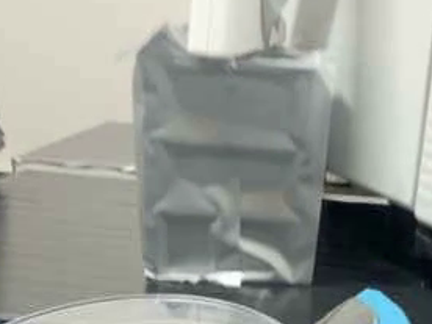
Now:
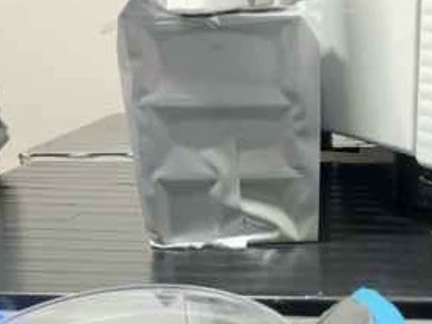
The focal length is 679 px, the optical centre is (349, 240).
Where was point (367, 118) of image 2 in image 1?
[369, 167]
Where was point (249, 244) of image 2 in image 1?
[243, 283]
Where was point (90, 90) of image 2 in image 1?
[85, 95]
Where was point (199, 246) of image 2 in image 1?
[194, 281]
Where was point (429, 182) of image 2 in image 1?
[425, 238]
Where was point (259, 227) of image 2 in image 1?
[254, 266]
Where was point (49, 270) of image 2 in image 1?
[40, 291]
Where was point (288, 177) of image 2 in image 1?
[288, 220]
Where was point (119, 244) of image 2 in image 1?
[113, 270]
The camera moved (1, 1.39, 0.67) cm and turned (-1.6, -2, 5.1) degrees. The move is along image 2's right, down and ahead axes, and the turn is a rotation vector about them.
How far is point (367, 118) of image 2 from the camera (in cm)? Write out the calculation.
Match in image 1: (369, 167)
Lens distortion: small
With the camera's turn undone = (369, 167) rotated by (1.6, 2, -5.1) degrees = (385, 145)
Parallax in y = 145 − 118 = 27 px
Pixels from centre = 145 − 240 = -95 px
Depth = (focal length × move down − pixels from centre × move ahead) ÷ parallax = (679 × 1.39 − (-95) × 0.67) ÷ 27 = (943.81 − (-63.65)) ÷ 27 = 1007.46 ÷ 27 = 37.3 cm
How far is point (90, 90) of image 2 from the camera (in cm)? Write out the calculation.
Match in image 1: (85, 95)
Lens distortion: small
With the camera's turn undone = (85, 95) rotated by (1.6, 2, -5.1) degrees = (98, 100)
Parallax in y = 100 − 90 = 10 px
Pixels from centre = 100 − 240 = -140 px
Depth = (focal length × move down − pixels from centre × move ahead) ÷ parallax = (679 × 1.39 − (-140) × 0.67) ÷ 10 = (943.81 − (-93.8)) ÷ 10 = 1037.61 ÷ 10 = 103.8 cm
